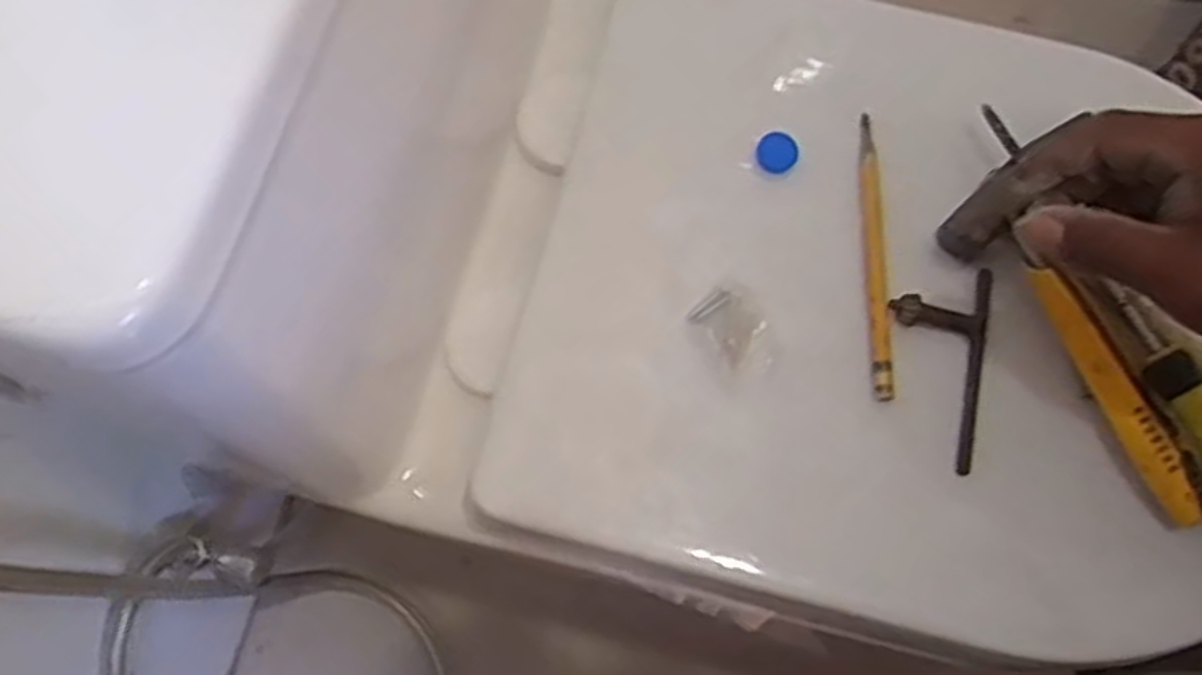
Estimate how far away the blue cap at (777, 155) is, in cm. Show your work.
Edges: (754, 152), (799, 152)
Physical size across the view ≈ 2.4 cm
Apparent size = 799 - 754 = 45 px
Focal length ≈ 1030 px
Depth = focal length × physical size / apparent size = 1030 × 2.4 / 45 = 54.9 cm
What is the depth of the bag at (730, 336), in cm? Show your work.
Edges: (703, 297), (768, 367)
Physical size across the view ≈ 4.8 cm
Apparent size = √((768 - 703)² + (367 - 297)²) = 96 px
Depth = focal length × physical size / apparent size = 1030 × 4.8 / 96 = 51.5 cm
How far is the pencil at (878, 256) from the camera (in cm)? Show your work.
Edges: (865, 113), (884, 401)
Physical size across the view ≈ 14.9 cm
Apparent size = √((884 - 865)² + (401 - 113)²) = 289 px
Depth = focal length × physical size / apparent size = 1030 × 14.9 / 289 = 53.1 cm
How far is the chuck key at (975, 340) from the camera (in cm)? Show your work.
Edges: (897, 297), (969, 473)
Physical size across the view ≈ 9.6 cm
Apparent size = √((969 - 897)² + (473 - 297)²) = 190 px
Depth = focal length × physical size / apparent size = 1030 × 9.6 / 190 = 52.0 cm
